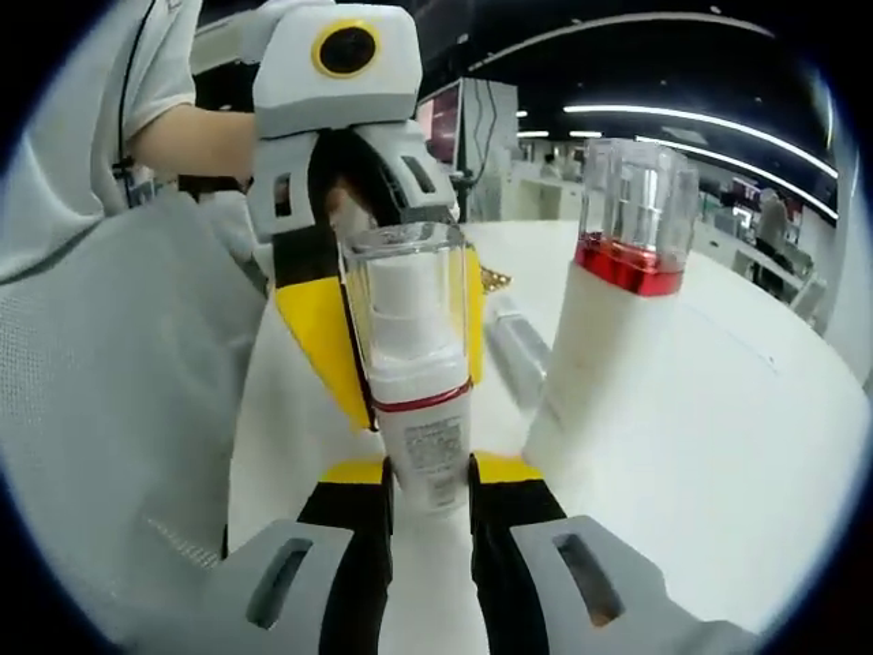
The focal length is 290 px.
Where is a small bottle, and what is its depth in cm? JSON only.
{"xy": [404, 269], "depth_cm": 6.4}
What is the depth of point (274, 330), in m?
0.29
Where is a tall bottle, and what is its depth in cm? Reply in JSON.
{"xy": [625, 269], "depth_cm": 7.5}
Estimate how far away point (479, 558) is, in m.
0.06
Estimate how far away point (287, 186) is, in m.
0.09
